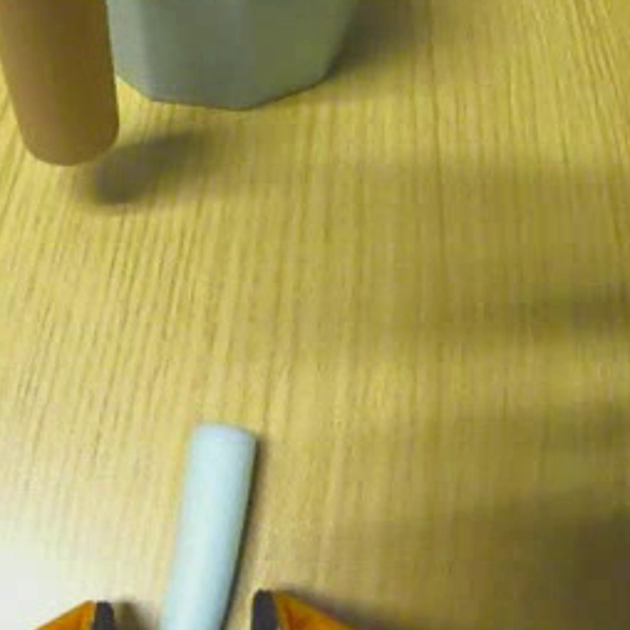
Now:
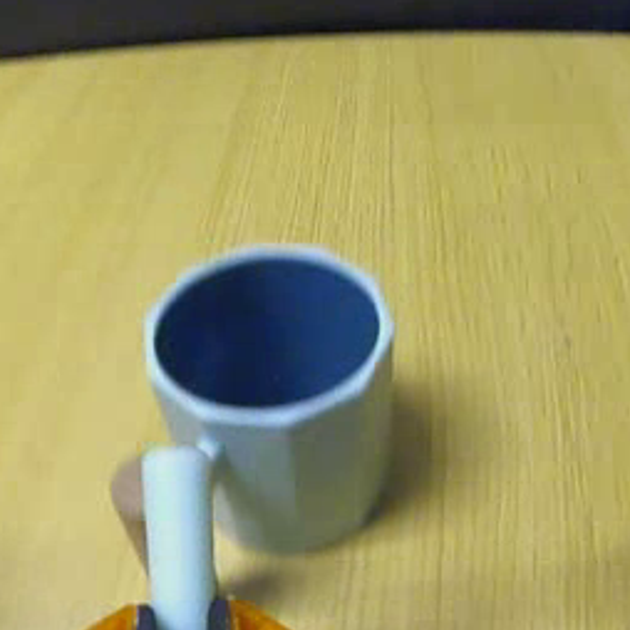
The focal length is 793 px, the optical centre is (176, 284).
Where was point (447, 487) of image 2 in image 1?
[436, 43]
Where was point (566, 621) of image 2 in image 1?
[618, 226]
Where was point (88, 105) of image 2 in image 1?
out of view
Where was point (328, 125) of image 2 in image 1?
out of view
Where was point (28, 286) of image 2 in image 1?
out of view
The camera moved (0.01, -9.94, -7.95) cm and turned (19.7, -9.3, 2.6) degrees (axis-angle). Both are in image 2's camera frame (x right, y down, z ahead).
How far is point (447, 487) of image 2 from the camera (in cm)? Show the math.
In image 1: (436, 43)
Lens distortion: too large to triangulate
Depth by eye ~ 28.7 cm
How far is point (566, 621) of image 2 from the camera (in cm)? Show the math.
In image 1: (618, 226)
Lens distortion: too large to triangulate
Depth by eye ~ 23.2 cm
